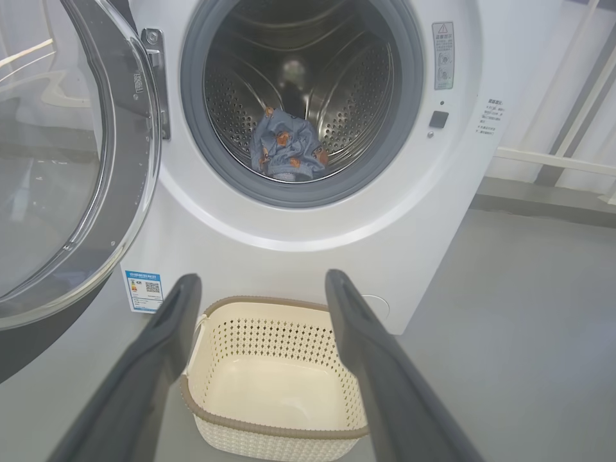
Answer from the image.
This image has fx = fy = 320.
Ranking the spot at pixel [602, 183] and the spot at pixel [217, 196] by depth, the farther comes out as the spot at pixel [602, 183].
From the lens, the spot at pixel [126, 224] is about 28 cm away.
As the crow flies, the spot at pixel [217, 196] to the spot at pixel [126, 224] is 22 cm.
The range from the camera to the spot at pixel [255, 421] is 50 cm.
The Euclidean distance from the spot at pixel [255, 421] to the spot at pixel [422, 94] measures 55 cm.
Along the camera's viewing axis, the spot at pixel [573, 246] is 120 cm out.
